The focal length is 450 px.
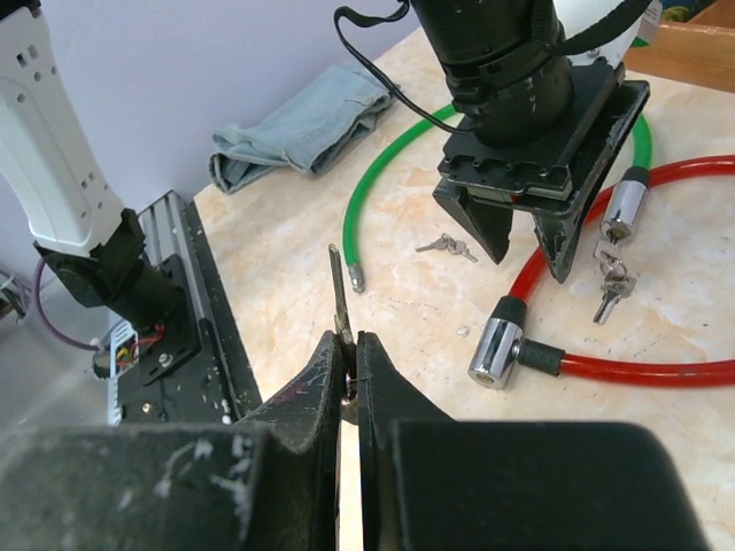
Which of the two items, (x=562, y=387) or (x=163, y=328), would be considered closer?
(x=562, y=387)

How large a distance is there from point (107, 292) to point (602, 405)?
44.3 cm

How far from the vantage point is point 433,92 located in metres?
0.568

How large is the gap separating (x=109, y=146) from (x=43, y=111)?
1.346 ft

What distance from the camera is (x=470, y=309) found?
34.2cm

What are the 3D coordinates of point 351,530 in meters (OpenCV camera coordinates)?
(-0.004, 0.065, 0.115)

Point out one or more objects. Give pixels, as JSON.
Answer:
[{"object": "green cable", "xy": [373, 168]}, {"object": "flat key", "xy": [339, 287]}]

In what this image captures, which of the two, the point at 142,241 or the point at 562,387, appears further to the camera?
the point at 142,241

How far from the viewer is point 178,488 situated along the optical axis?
0.031m

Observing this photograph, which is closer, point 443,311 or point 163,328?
point 443,311

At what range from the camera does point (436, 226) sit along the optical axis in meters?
0.414

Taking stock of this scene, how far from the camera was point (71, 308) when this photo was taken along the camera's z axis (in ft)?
2.154

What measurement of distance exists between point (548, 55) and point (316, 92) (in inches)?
20.75

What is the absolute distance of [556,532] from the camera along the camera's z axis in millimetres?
30

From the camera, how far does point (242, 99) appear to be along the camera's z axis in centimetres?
72.5

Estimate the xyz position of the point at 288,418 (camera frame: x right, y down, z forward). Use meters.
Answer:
(-0.014, 0.025, 0.079)

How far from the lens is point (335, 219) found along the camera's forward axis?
49.3 centimetres

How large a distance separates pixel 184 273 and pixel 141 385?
15.6cm
